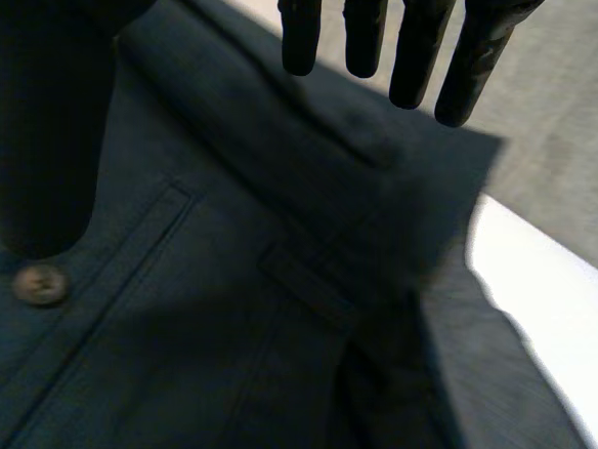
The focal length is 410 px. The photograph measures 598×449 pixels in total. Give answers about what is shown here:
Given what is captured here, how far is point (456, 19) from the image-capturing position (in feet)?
2.106

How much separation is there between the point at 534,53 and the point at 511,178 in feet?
0.590

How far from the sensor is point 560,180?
57.7 cm

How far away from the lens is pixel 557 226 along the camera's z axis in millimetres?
588

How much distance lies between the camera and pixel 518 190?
2.028ft

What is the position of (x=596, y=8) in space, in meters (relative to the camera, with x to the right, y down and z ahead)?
(0.379, -0.275, 0.517)

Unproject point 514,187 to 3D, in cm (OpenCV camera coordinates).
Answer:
(32.8, -5.7, 62.1)

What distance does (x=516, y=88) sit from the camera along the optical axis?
0.597 m

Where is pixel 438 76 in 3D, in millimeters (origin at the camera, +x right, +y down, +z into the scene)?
(235, -250, 680)

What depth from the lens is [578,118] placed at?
55.0 centimetres

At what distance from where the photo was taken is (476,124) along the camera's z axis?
25.42 inches

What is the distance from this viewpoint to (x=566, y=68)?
54.9 cm

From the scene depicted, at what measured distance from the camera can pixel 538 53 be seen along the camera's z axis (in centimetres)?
56.9
